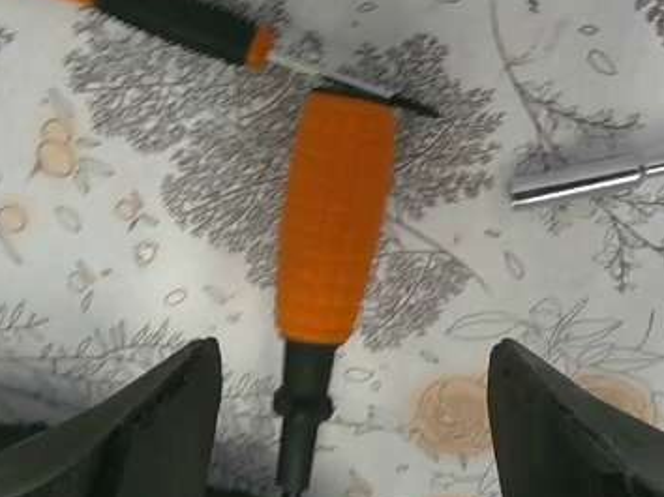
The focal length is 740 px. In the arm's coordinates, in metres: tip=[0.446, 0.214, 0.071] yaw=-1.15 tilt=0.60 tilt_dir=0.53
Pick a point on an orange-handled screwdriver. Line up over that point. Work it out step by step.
Orange-handled screwdriver: pixel (338, 186)
Going straight down, the gripper lands at: (366, 291)
Gap right in the picture ≈ -0.007 m
Gap up in the picture ≈ 0.027 m
Picture right, in the arm's axes = (cos(yaw), sin(yaw)) = (cos(-1.15), sin(-1.15)) = (0.408, -0.913)
Picture up, in the arm's axes = (-sin(yaw), cos(yaw)) = (0.913, 0.408)
Move = gap right × picture right + gap up × picture up = -0.007 × (0.408, -0.913) + 0.027 × (0.913, 0.408) = (0.022, 0.017) m
New position = tip + move = (0.446, 0.214) + (0.022, 0.017) = (0.468, 0.231) m
Distance to move = √(0.022² + 0.017²) = 0.028 m
Lined up already (within 0.02 m)? 0.028 ≥ 0.02, so no
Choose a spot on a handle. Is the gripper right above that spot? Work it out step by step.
Handle: pixel (181, 19)
Going straight down, the gripper lands at: (366, 291)
Gap right in the picture ≈ -0.049 m
Gap up in the picture ≈ 0.067 m
Picture right, in the arm's axes = (cos(yaw), sin(yaw)) = (cos(-1.15), sin(-1.15)) = (0.408, -0.913)
Picture up, in the arm's axes = (-sin(yaw), cos(yaw)) = (0.913, 0.408)
Move = gap right × picture right + gap up × picture up = -0.049 × (0.408, -0.913) + 0.067 × (0.913, 0.408) = (0.041, 0.072) m
New position = tip + move = (0.446, 0.214) + (0.041, 0.072) = (0.487, 0.286) m
Distance to move = √(0.041² + 0.072²) = 0.083 m
Lined up (within 0.02 m)? 0.083 ≥ 0.02, so no
